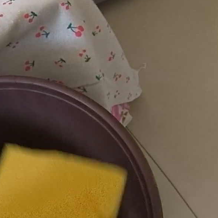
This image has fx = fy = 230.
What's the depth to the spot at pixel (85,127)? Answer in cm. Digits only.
21.4
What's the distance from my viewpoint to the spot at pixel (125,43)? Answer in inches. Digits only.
21.6
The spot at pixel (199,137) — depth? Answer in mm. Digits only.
461
